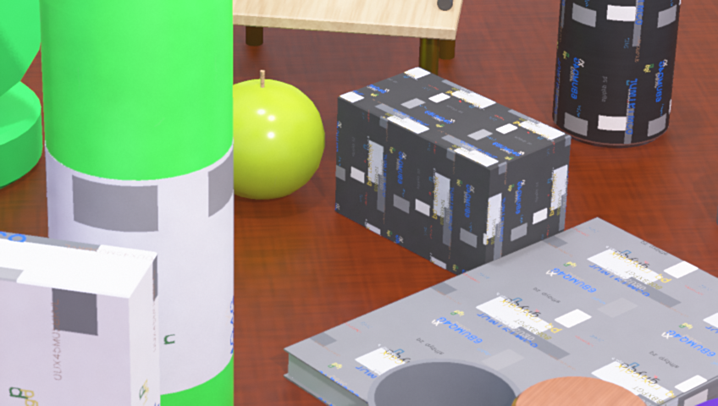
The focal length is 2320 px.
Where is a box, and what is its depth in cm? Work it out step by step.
Pixel: (448, 171)
Edges: (337, 126), (563, 227)
Size in pixels = √((563 - 337)² + (227 - 126)²) = 248 px
Physical size ≈ 14.2 cm
Distance from the camera = focal length · physical size / size in pixels = 2320 · 14.2 / 248 = 132.8 cm
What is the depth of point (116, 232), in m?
1.064
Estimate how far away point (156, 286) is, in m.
0.974
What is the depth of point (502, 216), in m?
1.272
